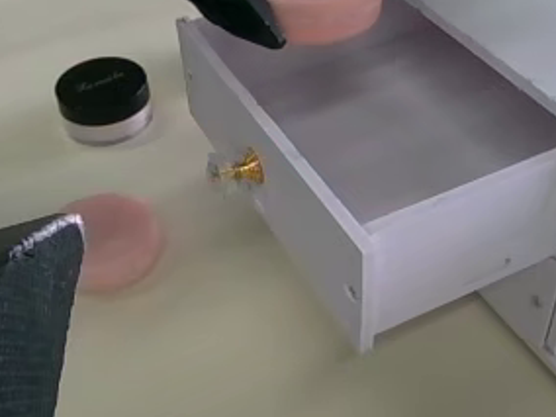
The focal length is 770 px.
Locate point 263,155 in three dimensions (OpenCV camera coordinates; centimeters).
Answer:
(-0.5, -1.9, 26.6)

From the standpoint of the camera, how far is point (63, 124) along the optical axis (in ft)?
1.447

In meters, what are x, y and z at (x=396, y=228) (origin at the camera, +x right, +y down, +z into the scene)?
(0.034, 0.005, 0.223)

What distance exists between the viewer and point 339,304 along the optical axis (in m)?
0.253

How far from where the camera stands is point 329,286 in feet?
0.834

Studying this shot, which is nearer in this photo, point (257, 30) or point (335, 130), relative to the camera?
point (257, 30)

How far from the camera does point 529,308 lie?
0.997ft

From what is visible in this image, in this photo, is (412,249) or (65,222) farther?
(412,249)

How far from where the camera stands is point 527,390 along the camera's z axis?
1.000 feet

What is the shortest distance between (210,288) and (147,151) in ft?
0.366

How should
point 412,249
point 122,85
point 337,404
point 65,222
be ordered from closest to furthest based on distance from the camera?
point 65,222 → point 412,249 → point 337,404 → point 122,85

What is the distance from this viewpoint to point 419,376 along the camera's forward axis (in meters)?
0.311

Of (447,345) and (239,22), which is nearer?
(239,22)

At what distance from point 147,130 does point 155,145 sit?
17 millimetres

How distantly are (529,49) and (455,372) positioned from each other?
130mm

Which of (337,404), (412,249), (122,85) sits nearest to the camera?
(412,249)

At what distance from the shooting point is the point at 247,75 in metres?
0.332

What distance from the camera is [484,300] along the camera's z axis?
0.339m

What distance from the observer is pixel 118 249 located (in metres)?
0.365

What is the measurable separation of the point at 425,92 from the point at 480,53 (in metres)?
0.055

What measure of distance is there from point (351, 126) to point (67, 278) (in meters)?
0.231

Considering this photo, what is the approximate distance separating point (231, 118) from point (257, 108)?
0.077 feet

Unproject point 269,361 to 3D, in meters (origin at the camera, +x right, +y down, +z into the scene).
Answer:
(-0.004, 0.062, 0.319)
